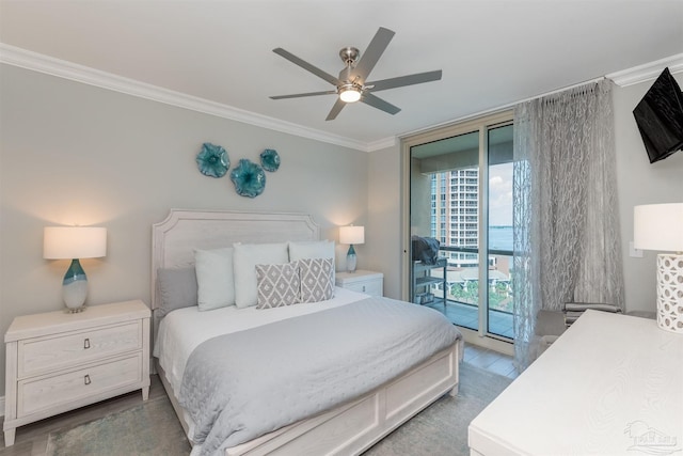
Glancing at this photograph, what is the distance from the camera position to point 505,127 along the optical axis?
3.20m

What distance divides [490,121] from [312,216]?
2.32 meters

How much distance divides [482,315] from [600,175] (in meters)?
1.77

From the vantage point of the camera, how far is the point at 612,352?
117 centimetres

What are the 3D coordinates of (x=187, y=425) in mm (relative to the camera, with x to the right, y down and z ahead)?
(-920, 1178, 1768)

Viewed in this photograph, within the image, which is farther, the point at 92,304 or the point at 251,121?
the point at 251,121

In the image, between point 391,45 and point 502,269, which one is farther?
point 502,269

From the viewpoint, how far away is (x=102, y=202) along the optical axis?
2.45m

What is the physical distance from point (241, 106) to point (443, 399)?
128 inches

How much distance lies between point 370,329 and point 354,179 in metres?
2.72

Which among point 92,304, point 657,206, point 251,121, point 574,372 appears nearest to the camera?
point 574,372

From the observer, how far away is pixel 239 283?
2.46 metres

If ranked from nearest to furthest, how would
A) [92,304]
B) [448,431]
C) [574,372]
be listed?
[574,372]
[448,431]
[92,304]

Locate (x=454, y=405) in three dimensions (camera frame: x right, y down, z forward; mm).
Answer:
(857, 1348, 2254)

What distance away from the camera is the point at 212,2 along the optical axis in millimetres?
1658

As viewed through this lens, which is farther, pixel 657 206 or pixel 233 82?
pixel 233 82

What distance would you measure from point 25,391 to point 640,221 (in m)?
3.61

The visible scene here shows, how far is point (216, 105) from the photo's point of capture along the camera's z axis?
2.98 m

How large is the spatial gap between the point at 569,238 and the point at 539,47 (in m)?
1.56

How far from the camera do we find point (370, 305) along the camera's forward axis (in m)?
2.43

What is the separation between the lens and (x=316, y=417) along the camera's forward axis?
148 centimetres

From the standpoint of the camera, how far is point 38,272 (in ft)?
7.20

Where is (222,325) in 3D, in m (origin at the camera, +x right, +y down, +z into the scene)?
(-0.81, 0.66, 2.01)
